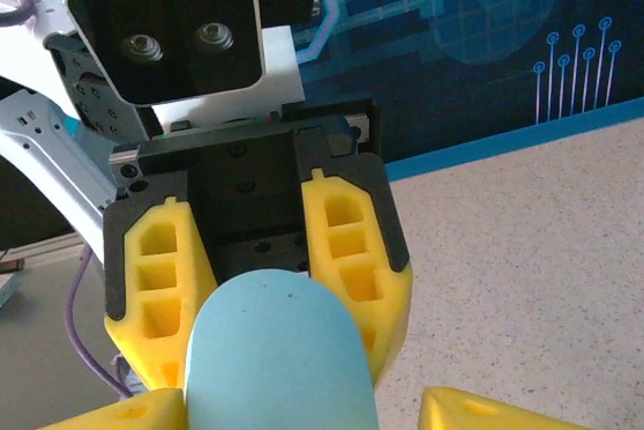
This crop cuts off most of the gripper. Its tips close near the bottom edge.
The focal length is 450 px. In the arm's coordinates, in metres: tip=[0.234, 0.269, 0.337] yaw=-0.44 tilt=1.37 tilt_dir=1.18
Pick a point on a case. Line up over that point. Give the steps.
Case: pixel (279, 400)
Spot straight below the gripper: (305, 410)
Offset right in the image ~ -0.002 m
Offset up in the image ~ -0.003 m
Image right, in the arm's axes = (cos(yaw), sin(yaw)) = (cos(-0.44), sin(-0.44)) = (0.905, -0.426)
Image up, in the arm's axes = (-sin(yaw), cos(yaw)) = (0.426, 0.905)
Move = offset right * image right + offset up * image up = -0.002 * (0.905, -0.426) + (-0.003) * (0.426, 0.905) = (-0.003, -0.002) m
Target = tip + move = (0.234, 0.269) + (-0.003, -0.002) = (0.231, 0.267) m
Distance to move = sqrt((-0.003)**2 + (-0.002)**2) = 0.004 m
Lined up before the move (within 0.02 m)? 0.004 < 0.02, so yes
